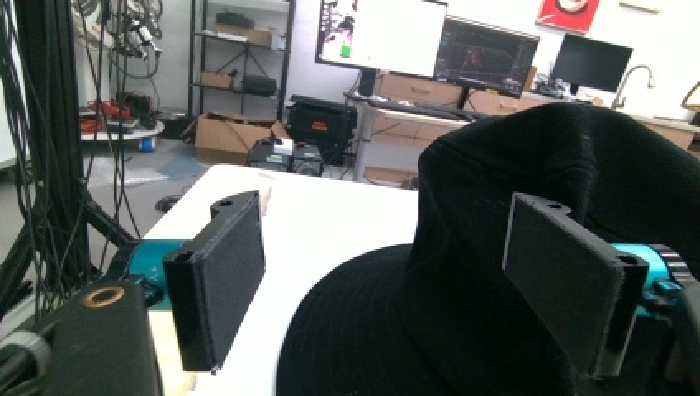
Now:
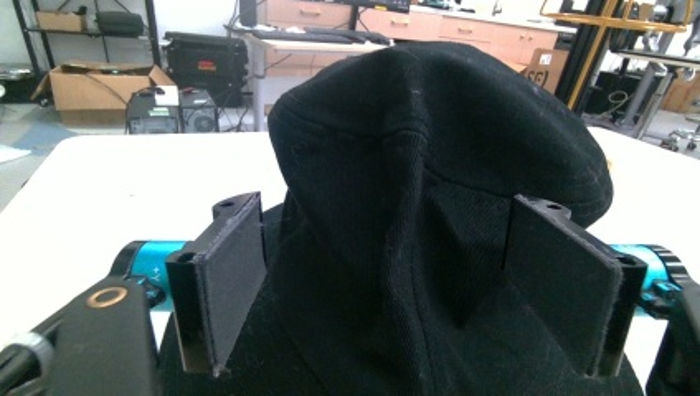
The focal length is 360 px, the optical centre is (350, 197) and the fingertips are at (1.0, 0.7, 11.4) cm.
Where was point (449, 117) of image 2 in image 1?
[611, 169]
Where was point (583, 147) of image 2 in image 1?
out of view
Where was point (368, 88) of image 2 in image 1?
[530, 134]
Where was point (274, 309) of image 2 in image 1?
[403, 324]
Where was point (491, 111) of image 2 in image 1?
[653, 168]
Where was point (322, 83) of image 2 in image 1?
[485, 127]
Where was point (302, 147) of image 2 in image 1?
[458, 179]
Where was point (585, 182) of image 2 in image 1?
out of view
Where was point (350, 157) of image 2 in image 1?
[502, 192]
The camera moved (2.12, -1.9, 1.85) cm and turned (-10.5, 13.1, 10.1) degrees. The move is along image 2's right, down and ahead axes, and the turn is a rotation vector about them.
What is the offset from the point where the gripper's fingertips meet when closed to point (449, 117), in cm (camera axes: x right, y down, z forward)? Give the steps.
Same point in image 1: (611, 169)
Lens distortion: small
Without the rotation = (611, 169) rotated by (10.5, -13.1, -10.1) degrees = (496, 73)
Parallax in x = 496 - 449 = 47 px
Pixels from centre = 496 - 350 = 146 px
Depth = (focal length * move right - pixels from centre * move ahead) / parallax = (360 * 2.12 - 146 * 1.85) / 47 = (763.2 - 270.1) / 47 = 493.1 / 47 = 10.5 cm
Right of the camera = (x - centre x) * depth / focal length = (449 - 350) * 10.5 / 360 = 2.9 cm
Down from the camera = (y - centre y) * depth / focal length = (117 - 197) * 10.5 / 360 = -2.3 cm
Offset = (right, down, depth) - fingertips = (2.9, -2.3, 10.5) - (1.0, 0.7, 11.4) = (1.9, -3.0, -0.9) cm
Is that point where the fingertips would close? no
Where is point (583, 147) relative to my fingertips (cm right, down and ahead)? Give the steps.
Same point in image 1: out of view, so can't triangulate
Depth by eye: about 11.5 cm
Right of the camera = (x - centre x) * depth / focal length = (583 - 350) * 11.5 / 360 = 7.4 cm
Down from the camera = (y - centre y) * depth / focal length = (147 - 197) * 11.5 / 360 = -1.6 cm
Offset = (right, down, depth) - fingertips = (7.4, -1.6, 11.5) - (1.0, 0.7, 11.4) = (6.4, -2.3, 0.1) cm
Is that point where the fingertips would close? no
